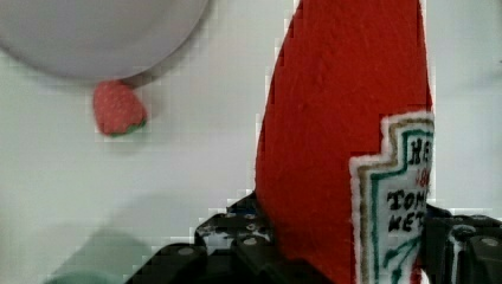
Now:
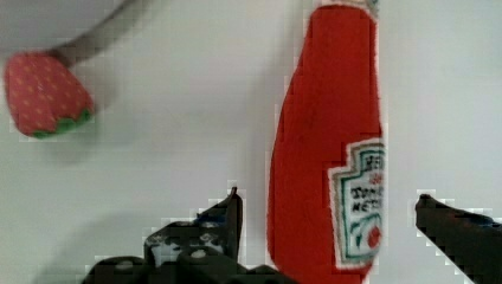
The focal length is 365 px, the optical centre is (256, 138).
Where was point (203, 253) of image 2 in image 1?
on the gripper
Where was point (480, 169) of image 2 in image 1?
hidden
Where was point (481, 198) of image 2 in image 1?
hidden
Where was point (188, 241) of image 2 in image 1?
on the gripper
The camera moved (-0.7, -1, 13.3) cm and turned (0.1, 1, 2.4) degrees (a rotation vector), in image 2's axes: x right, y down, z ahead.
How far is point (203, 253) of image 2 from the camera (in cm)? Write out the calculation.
Match in image 1: it moves with the camera, so can't triangulate
Depth by eye ≈ 9.9 cm
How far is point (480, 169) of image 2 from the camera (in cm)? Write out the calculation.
Match in image 1: hidden, so can't triangulate
Depth by eye ≈ 22.1 cm
